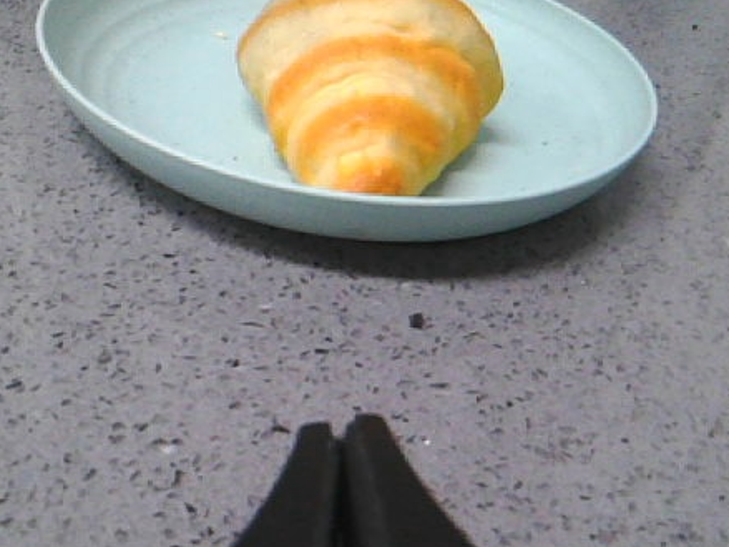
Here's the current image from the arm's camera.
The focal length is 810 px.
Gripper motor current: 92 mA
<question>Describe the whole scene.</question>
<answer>A golden-brown croissant sits on a pale blue-green plate, which is partly cut off by the top of the photo. The plate rests on a grey speckled countertop. The dark tips of the gripper show at the bottom edge.</answer>
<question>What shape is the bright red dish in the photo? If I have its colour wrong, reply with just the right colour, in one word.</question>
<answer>Turquoise</answer>
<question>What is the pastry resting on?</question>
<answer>A round plate</answer>
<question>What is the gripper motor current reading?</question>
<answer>92 mA</answer>
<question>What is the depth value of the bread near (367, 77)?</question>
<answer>The image puts the bread near (367, 77) at a depth of 22.9 cm.</answer>
